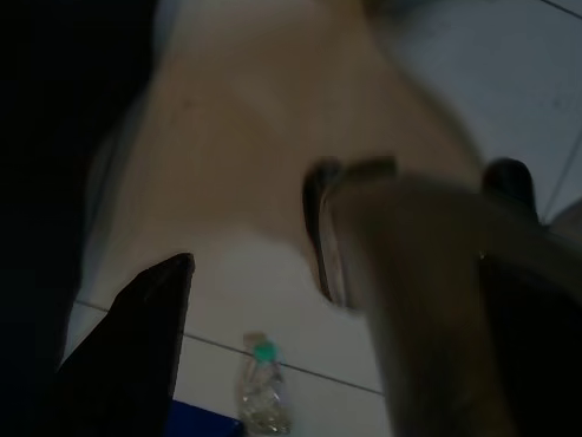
Seen from the camera, point (302, 28) lies at a depth of 22.5 inches.
The range from the camera to point (272, 180) is 23.7 inches.
Of point (528, 289) and point (276, 130), the one nearer the lens is point (528, 289).
The actual distance between point (320, 366) and point (272, 180) is close to 10.3 inches.
The Euclidean distance from point (276, 130) to point (545, 65) measures 13.8 inches.
Point (320, 366) sits 25.3 inches from the camera.
Point (102, 254) has a depth from the camera of 23.7 inches.
